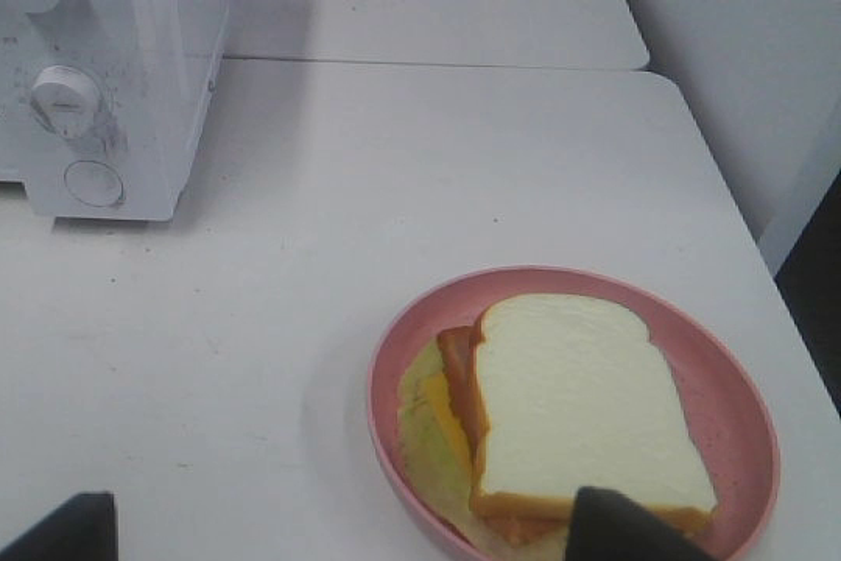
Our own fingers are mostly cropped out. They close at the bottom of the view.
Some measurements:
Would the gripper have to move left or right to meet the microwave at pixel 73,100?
left
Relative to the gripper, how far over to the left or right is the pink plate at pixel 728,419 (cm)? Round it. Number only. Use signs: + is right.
21
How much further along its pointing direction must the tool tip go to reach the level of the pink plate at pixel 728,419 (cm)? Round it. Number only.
27
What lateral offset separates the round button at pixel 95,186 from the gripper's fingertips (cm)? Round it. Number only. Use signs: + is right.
-15
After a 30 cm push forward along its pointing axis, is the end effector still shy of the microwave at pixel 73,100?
yes
